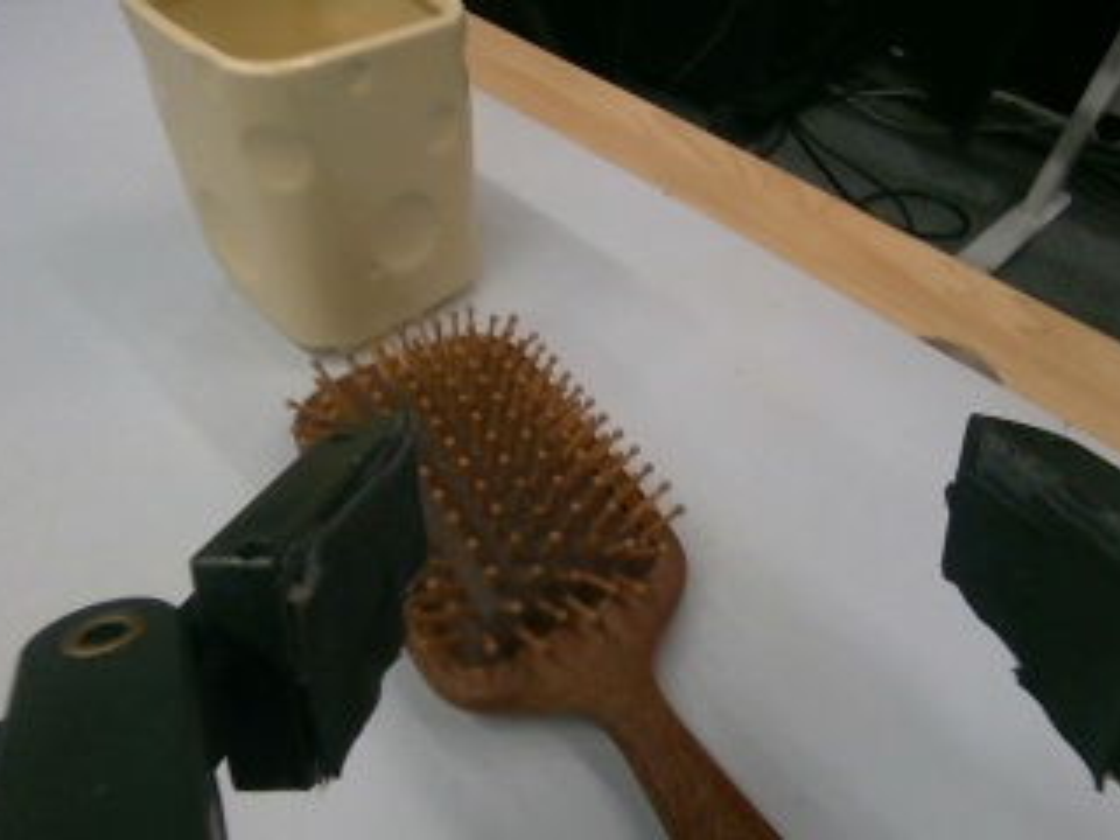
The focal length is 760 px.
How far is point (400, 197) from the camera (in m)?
0.249
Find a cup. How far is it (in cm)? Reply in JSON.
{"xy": [313, 89], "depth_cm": 20.6}
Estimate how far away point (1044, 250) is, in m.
1.471
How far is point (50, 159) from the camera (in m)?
0.347
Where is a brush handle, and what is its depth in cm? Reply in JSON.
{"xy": [656, 733], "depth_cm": 18.6}
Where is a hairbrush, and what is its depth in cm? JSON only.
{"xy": [544, 596], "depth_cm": 19.9}
